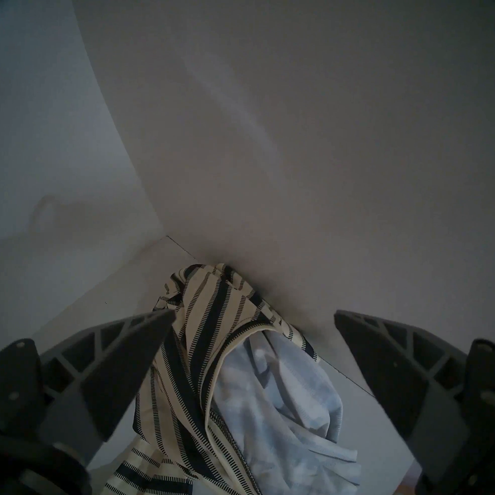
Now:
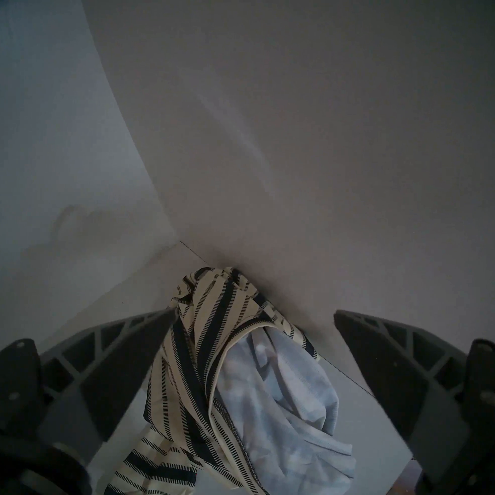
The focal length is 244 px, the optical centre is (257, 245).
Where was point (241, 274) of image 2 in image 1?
[235, 271]
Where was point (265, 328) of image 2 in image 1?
[265, 332]
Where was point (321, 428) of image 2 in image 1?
[325, 435]
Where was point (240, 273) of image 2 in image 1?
[233, 271]
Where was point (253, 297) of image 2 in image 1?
[249, 297]
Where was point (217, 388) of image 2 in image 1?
[214, 397]
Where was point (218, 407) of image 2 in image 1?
[214, 418]
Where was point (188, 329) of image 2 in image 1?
[178, 333]
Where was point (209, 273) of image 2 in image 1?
[200, 270]
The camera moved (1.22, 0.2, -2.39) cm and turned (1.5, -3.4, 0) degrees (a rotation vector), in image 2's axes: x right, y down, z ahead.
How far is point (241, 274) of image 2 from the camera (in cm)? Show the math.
Match in image 1: (235, 271)
Lens distortion: small
Corrected for the turn = (235, 271) rotated by (-1.5, 3.4, 0) degrees = (249, 277)
Parallax in x = 249 - 241 = 8 px, too small to triangulate
Depth by eye ~ 34.9 cm
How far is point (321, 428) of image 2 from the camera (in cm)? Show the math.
Match in image 1: (325, 435)
Lens distortion: too large to triangulate
Depth by eye ~ 22.0 cm
